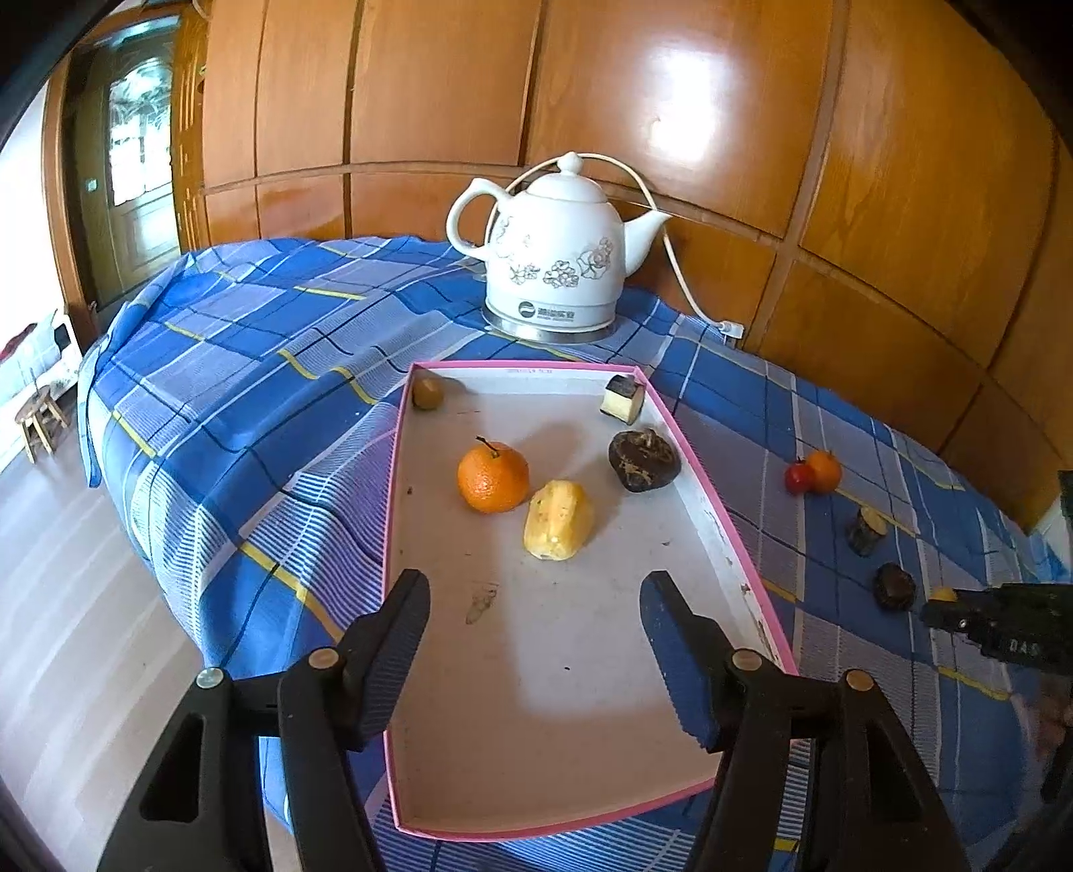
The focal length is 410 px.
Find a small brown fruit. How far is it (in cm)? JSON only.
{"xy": [428, 393], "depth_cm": 29.2}
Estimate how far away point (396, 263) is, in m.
0.562
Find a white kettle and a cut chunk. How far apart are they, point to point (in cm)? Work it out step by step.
White kettle: pixel (554, 269), depth ≈ 35.9 cm
Cut chunk: pixel (624, 400), depth ≈ 30.2 cm
Difference across the image ≈ 14.6 cm
Depth difference = 35.9 − 30.2 = 5.7 cm
Distance = √(difference across the image² + depth difference²) = √(14.6² + 5.7²) = 15.7 cm
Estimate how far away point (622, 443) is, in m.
0.267
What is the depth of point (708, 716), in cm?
6.2
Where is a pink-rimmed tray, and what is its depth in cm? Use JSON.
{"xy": [396, 470], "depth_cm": 23.1}
